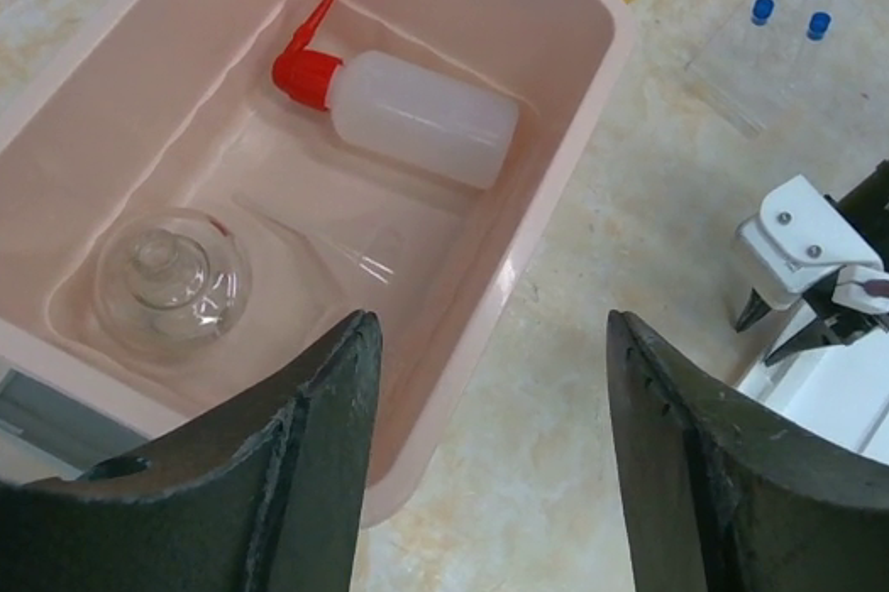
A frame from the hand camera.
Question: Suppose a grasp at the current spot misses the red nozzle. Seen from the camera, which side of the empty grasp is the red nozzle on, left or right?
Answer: Left

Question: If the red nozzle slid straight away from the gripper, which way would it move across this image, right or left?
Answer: Left

